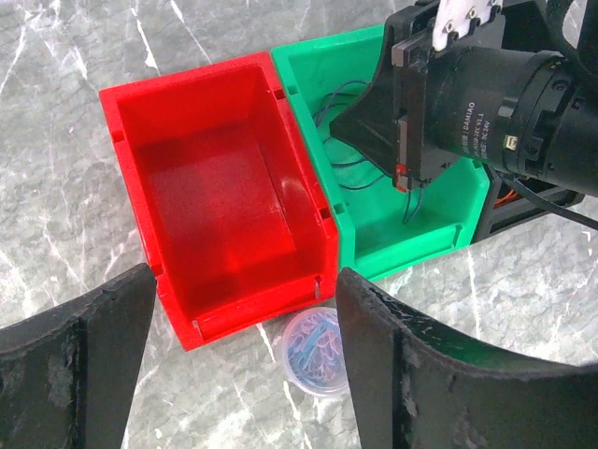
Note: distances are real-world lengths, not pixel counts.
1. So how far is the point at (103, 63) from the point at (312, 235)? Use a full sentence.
The distance of the point at (103, 63) from the point at (312, 235) is about 9.3in.
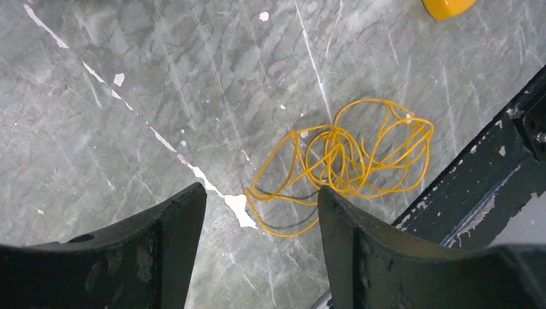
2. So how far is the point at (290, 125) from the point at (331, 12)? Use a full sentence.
The distance of the point at (290, 125) from the point at (331, 12) is about 3.8in.
